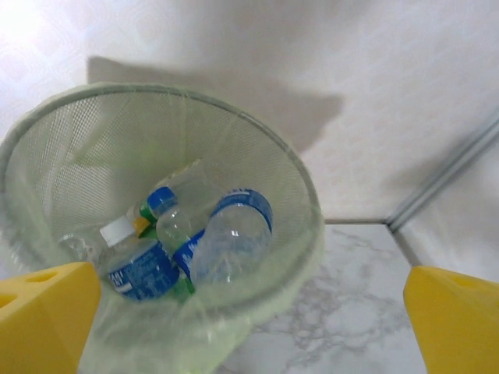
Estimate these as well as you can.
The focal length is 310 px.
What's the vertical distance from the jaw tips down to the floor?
~38.2cm
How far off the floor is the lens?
~46.5cm
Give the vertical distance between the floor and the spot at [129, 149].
~19.9cm
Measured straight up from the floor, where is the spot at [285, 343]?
~0.0cm
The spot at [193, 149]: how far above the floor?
~21.2cm
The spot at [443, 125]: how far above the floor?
~28.4cm
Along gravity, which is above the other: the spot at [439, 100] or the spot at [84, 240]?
the spot at [439, 100]
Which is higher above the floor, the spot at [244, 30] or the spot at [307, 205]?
the spot at [244, 30]
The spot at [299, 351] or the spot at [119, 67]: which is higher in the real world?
the spot at [119, 67]
